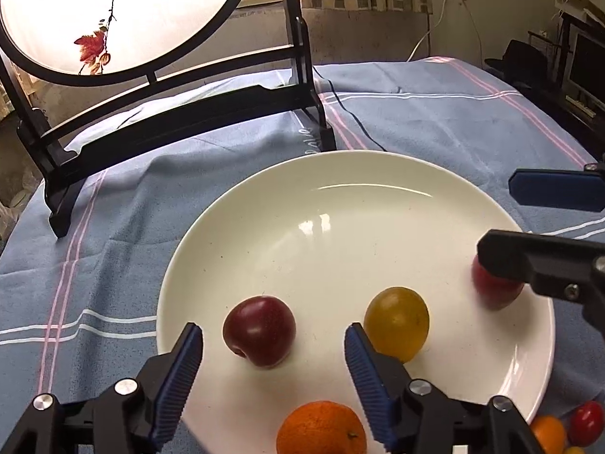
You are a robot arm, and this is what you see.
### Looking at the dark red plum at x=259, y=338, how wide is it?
3.8 cm, roughly.

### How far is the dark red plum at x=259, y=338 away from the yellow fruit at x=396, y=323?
Best guess: 7.0 cm.

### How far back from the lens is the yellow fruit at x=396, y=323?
It's roughly 13.6 cm from the lens.

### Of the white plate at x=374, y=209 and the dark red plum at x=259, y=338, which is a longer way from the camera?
My answer is the white plate.

